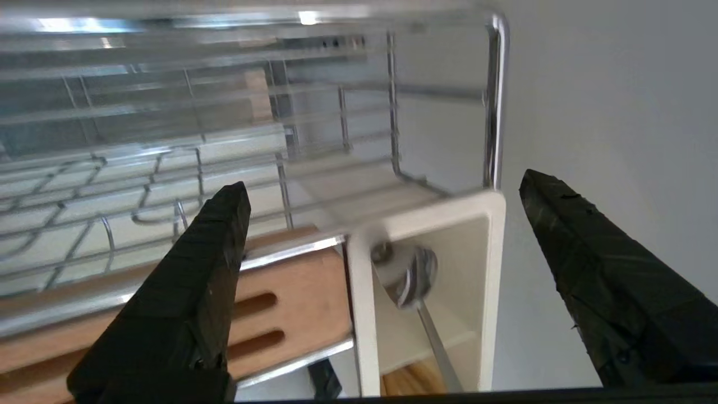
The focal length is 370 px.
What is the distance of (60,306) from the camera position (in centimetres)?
12.1

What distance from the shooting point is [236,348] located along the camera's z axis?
0.149 meters

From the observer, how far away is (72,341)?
123 mm

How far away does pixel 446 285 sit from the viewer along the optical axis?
208mm

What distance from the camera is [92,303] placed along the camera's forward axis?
12.3cm

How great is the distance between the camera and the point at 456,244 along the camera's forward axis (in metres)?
0.192

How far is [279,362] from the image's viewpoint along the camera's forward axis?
6.02 inches

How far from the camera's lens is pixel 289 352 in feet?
0.506

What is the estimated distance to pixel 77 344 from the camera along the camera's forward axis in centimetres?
12.5
